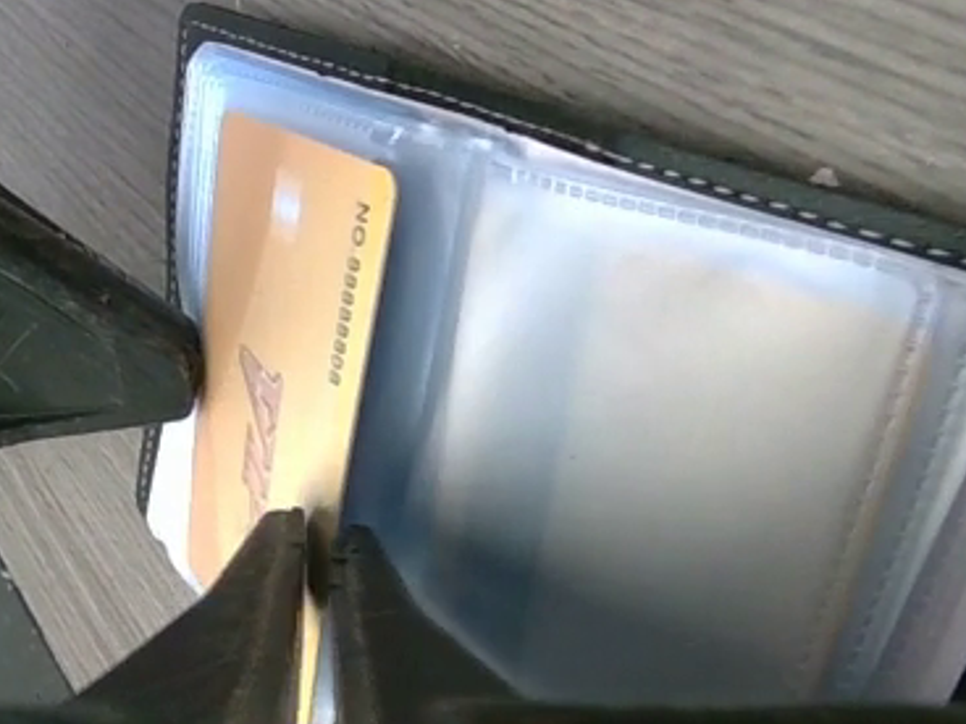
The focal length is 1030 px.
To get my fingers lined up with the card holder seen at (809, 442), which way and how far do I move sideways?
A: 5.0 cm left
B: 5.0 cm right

B

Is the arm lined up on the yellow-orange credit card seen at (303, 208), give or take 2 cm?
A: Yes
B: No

B

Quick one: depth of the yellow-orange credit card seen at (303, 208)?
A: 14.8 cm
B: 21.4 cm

A

